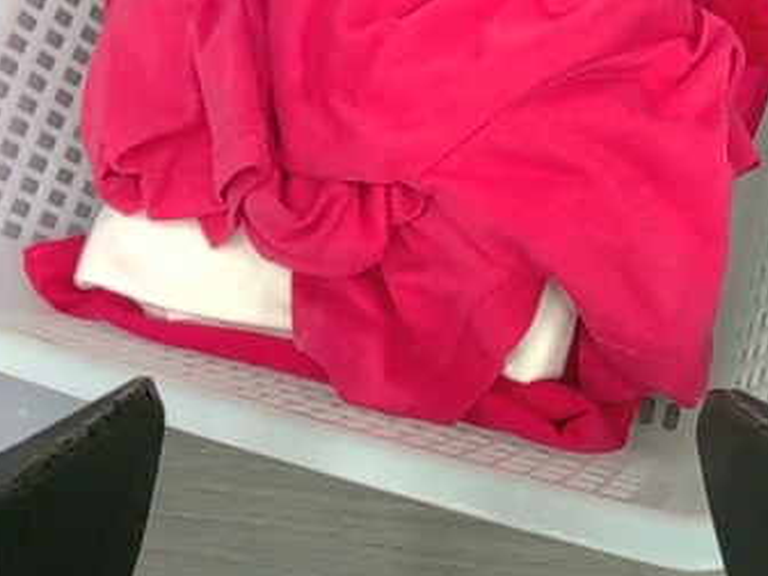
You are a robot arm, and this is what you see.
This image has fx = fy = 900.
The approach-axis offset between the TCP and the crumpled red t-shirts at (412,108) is 14.7 centimetres.
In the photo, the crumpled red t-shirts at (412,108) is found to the left of the gripper.
